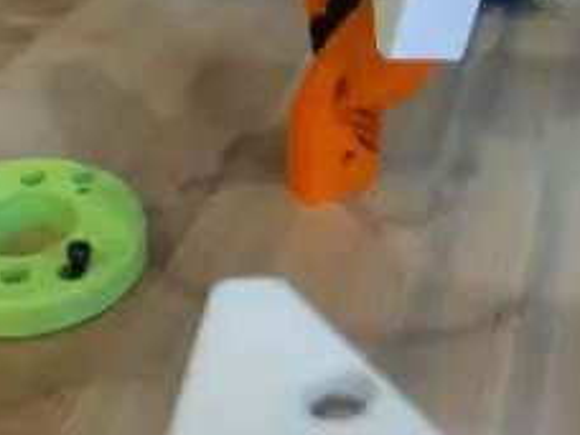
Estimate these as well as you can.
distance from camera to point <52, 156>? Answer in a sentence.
Seen from the camera, point <52, 156> lies at a depth of 17.7 in.
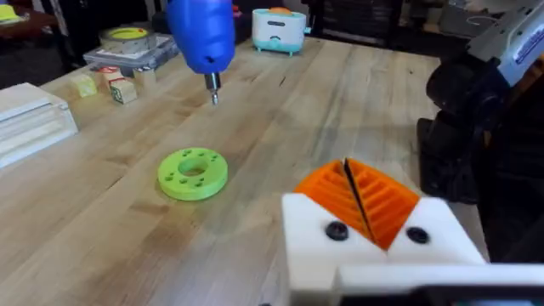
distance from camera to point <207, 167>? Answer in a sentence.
Seen from the camera, point <207, 167> lies at a depth of 15.8 in.
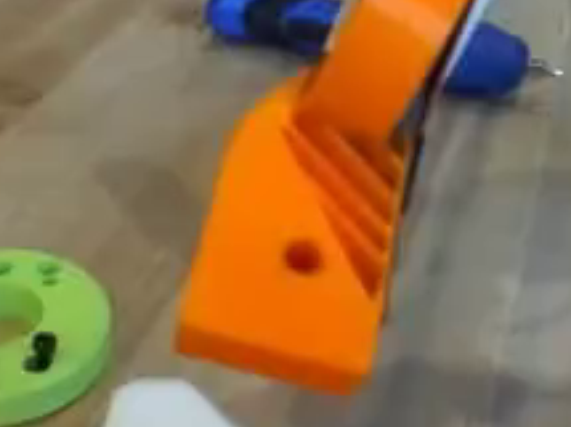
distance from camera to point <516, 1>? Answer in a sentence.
Seen from the camera, point <516, 1> lies at a depth of 29.3 in.
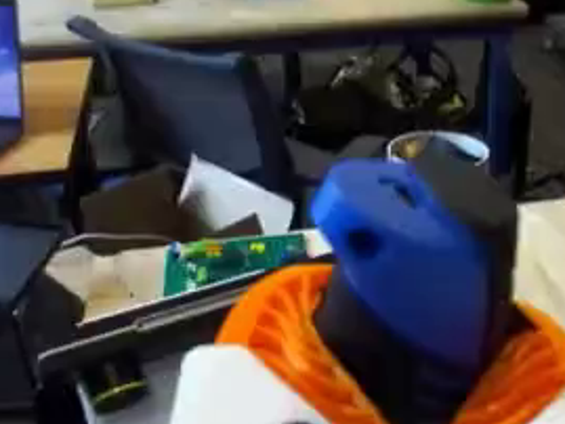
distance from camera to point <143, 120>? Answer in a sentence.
Seen from the camera, point <143, 120> lies at a depth of 66.3 in.
